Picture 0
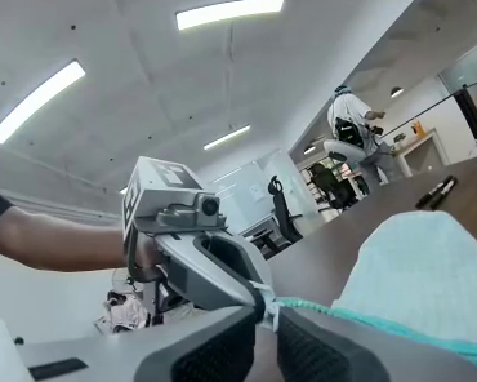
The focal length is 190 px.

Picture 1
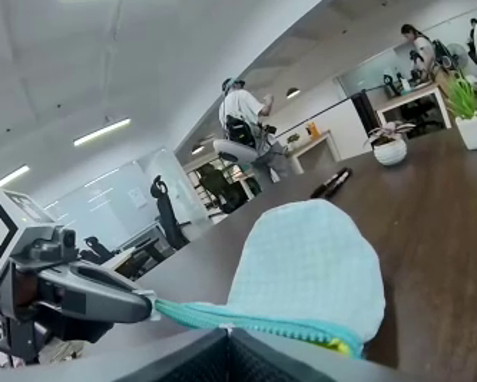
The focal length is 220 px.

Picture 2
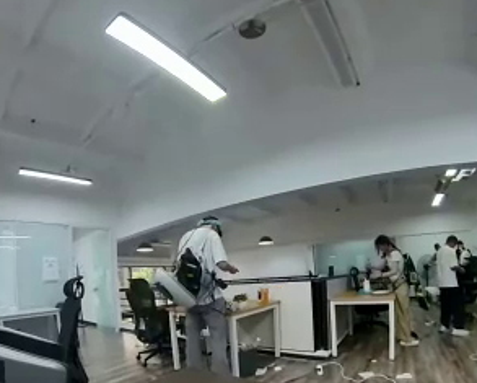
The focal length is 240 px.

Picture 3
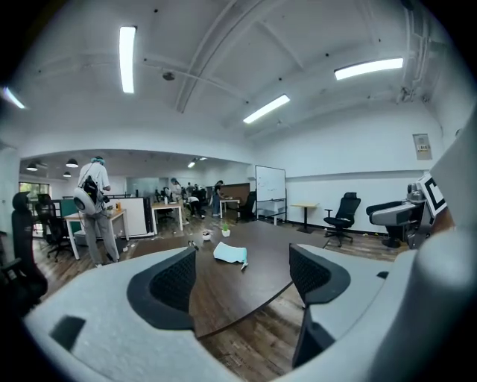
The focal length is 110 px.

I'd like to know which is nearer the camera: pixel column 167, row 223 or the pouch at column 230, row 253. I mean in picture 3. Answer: pouch at column 230, row 253
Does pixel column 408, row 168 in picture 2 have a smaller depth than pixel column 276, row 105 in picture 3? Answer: Nope.
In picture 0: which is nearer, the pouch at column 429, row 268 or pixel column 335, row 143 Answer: pouch at column 429, row 268
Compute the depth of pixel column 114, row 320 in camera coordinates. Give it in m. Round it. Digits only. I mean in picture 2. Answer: 4.9
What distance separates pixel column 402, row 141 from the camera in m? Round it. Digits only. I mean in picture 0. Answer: 1.7
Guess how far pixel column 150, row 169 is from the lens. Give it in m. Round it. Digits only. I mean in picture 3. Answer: 4.4
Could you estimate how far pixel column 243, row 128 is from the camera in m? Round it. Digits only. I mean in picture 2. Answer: 3.9
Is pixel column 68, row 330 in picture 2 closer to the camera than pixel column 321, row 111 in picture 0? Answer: Yep.
